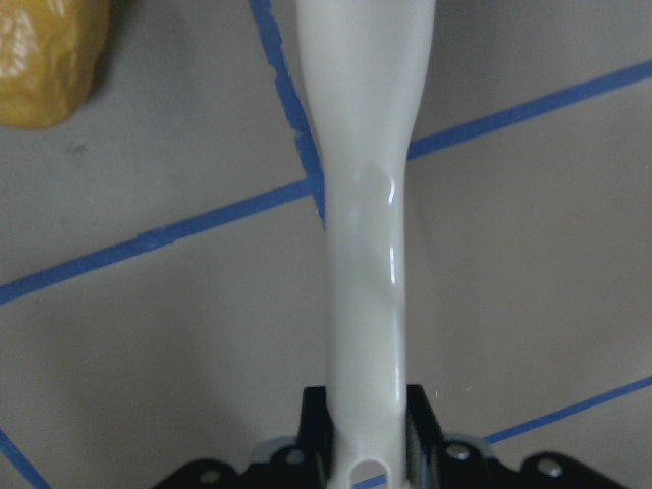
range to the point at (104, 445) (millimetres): 310
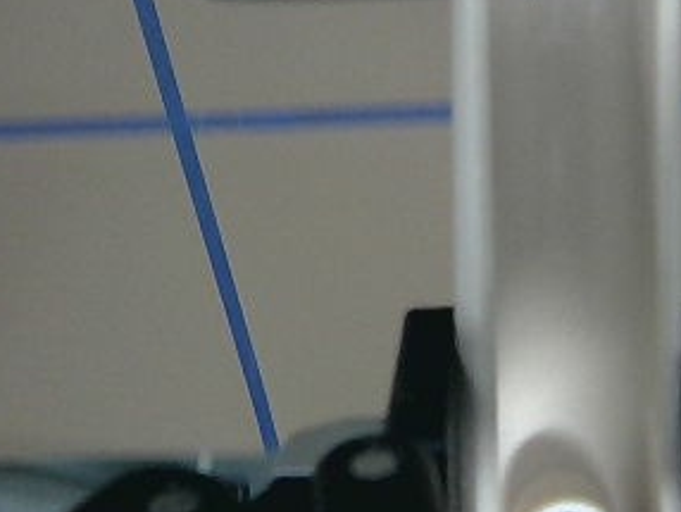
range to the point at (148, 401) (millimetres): 689
